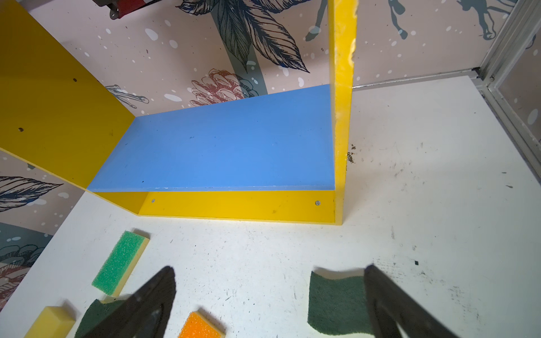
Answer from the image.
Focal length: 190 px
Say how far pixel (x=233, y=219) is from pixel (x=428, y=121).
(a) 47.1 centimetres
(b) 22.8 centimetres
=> a
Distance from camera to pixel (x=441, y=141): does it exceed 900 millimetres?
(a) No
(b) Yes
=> a
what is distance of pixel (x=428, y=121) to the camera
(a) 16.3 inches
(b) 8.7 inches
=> a
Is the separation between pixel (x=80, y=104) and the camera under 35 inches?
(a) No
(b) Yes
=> b
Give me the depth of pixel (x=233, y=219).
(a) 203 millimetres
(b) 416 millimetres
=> b
